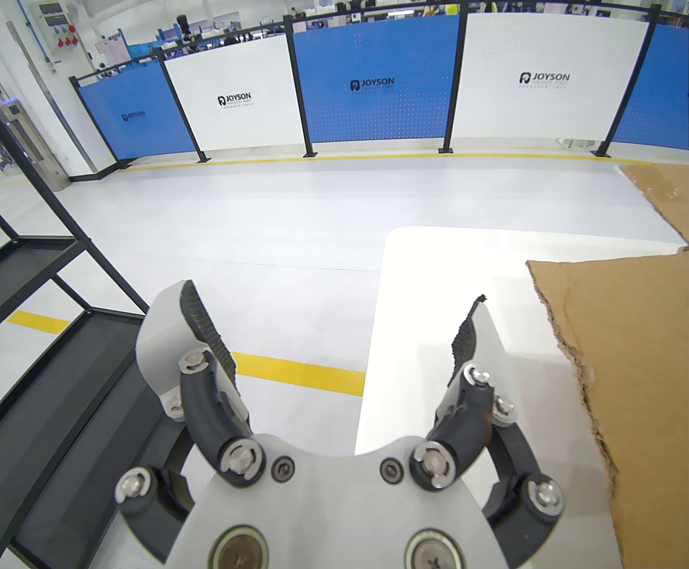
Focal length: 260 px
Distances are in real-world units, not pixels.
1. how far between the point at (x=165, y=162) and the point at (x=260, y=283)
around 298.0 cm
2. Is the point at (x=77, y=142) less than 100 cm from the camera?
no
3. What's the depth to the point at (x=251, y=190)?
around 231.2 cm
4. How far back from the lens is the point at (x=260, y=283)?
around 145.3 cm
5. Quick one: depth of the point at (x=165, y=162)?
around 323.2 cm
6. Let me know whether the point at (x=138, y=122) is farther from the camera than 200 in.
no
